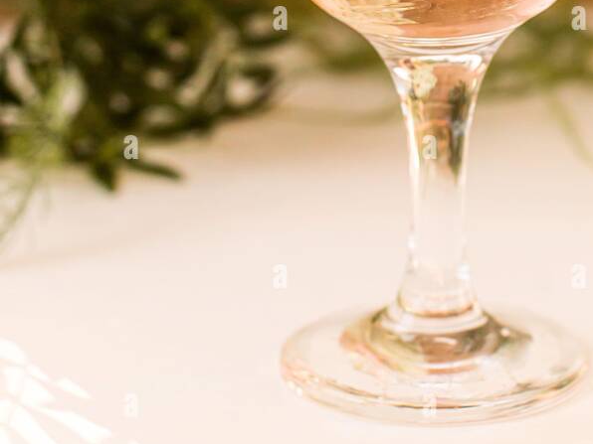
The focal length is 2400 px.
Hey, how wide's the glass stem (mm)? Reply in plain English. The breadth of the glass stem is about 11 millimeters.
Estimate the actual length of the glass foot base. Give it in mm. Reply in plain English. In the real world, the longest dimension of the glass foot base is about 64 millimeters.
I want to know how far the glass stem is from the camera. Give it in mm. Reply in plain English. The distance between the camera and the glass stem comes out to 513 millimeters.
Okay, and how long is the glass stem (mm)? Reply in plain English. Based on the photo, the length of the glass stem is estimated at 59 millimeters.
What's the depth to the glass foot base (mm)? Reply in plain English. From the lens, the glass foot base is about 503 millimeters away.
